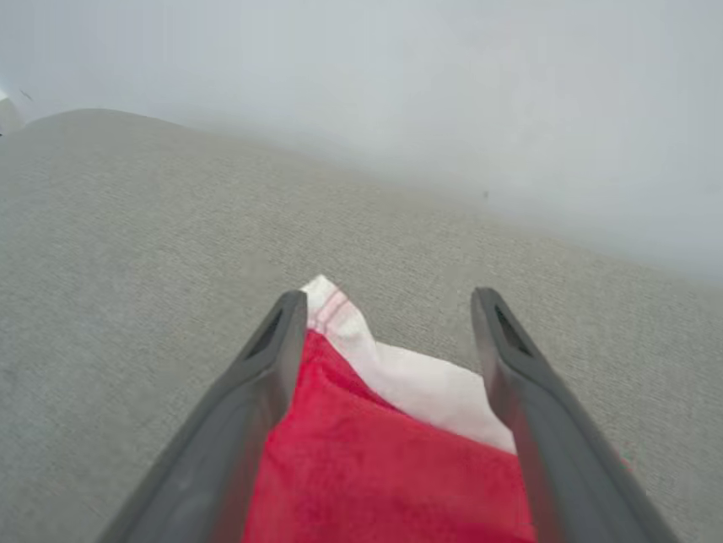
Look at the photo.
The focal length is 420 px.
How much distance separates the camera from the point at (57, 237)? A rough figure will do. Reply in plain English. I'd say 35 cm.
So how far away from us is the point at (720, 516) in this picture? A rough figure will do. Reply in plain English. Roughly 17 cm from the viewpoint.
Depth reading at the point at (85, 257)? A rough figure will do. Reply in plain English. It's 33 cm away.
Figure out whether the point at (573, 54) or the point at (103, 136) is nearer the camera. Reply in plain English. The point at (573, 54) is in front.
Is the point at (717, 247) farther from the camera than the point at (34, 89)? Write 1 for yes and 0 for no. 0
